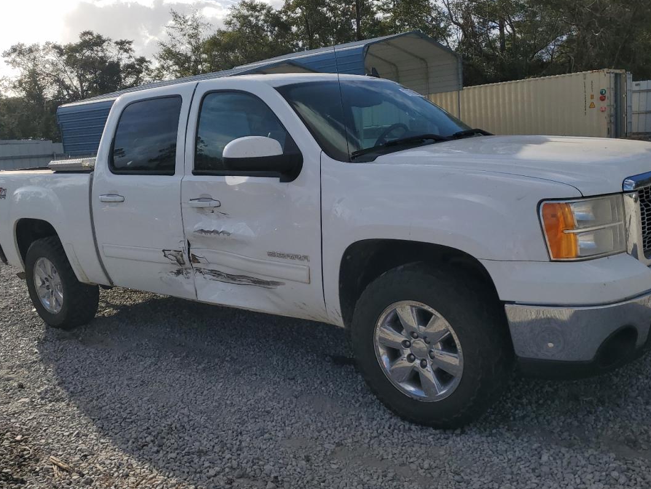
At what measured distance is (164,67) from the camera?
50.0 metres

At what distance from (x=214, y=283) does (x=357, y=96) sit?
4.90ft

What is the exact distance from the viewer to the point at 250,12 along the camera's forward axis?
41.4 m

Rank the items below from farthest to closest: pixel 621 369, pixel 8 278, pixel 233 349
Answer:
pixel 8 278
pixel 233 349
pixel 621 369

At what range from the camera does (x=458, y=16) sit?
35.0 m

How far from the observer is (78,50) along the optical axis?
169 ft

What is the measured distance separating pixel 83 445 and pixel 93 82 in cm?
5353

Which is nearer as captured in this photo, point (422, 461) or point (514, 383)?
point (422, 461)

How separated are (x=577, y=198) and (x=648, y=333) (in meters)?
0.72

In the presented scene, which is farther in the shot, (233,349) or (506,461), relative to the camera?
(233,349)

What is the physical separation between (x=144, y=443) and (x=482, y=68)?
114 ft

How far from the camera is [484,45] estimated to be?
3522cm

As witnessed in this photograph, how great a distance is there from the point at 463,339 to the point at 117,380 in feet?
8.09

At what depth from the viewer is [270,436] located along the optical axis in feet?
10.9

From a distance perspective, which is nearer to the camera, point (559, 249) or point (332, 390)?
point (559, 249)

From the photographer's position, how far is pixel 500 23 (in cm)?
3447

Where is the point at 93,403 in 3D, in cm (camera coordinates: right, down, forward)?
(-142, 97, 392)

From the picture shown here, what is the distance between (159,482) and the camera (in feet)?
9.78

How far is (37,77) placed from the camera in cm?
5252

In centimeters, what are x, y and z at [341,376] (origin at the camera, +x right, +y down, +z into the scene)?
(10, 83, 402)

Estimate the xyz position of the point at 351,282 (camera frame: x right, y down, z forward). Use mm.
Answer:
(144, 206, 3488)

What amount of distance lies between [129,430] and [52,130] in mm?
52702

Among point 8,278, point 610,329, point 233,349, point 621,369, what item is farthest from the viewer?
point 8,278
